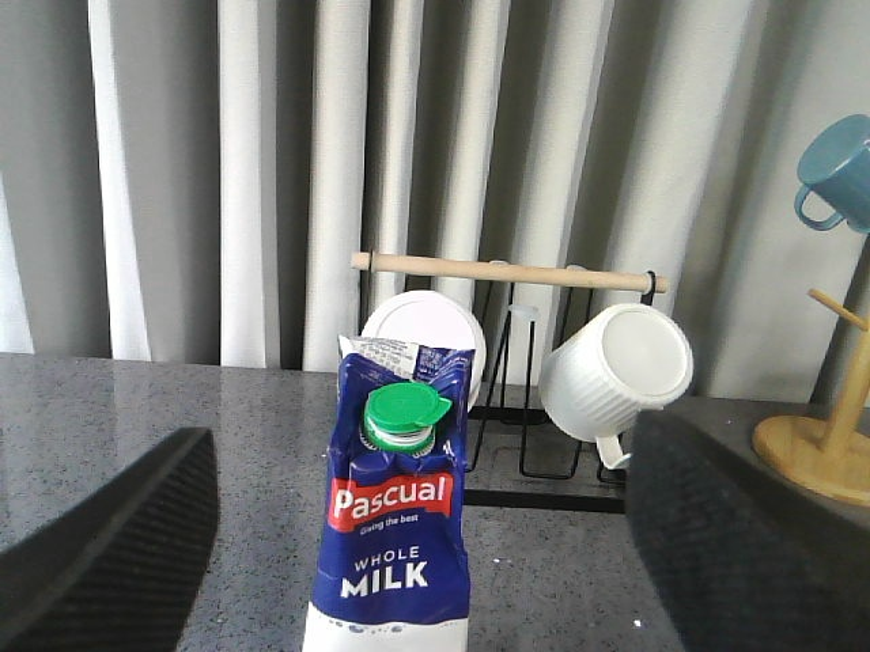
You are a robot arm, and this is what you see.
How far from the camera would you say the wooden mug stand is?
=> Close to 60.9 cm.
